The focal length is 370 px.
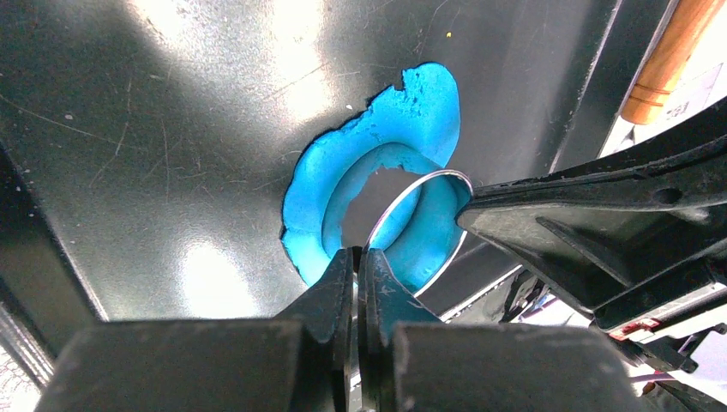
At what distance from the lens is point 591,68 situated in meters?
0.24

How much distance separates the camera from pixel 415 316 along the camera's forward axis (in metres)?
0.08

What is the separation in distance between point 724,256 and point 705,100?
0.36 metres

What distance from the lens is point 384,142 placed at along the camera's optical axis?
0.16 meters

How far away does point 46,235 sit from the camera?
100 millimetres

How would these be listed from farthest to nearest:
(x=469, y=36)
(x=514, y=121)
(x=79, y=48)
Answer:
(x=514, y=121)
(x=469, y=36)
(x=79, y=48)

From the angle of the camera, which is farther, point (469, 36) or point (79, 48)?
point (469, 36)

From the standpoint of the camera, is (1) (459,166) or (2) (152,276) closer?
(2) (152,276)

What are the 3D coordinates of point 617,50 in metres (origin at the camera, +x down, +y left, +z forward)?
(-0.103, -0.170, 0.242)

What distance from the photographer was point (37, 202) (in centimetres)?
9.7

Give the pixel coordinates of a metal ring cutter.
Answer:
(422, 182)

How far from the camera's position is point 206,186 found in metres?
0.12

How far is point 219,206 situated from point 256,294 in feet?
0.16

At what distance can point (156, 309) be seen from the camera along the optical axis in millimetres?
131

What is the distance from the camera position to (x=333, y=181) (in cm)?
15.0

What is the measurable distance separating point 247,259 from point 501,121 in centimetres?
15.1

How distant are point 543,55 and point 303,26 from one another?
0.15m

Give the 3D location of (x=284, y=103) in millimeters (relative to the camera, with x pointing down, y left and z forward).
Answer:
(-34, 25, 121)
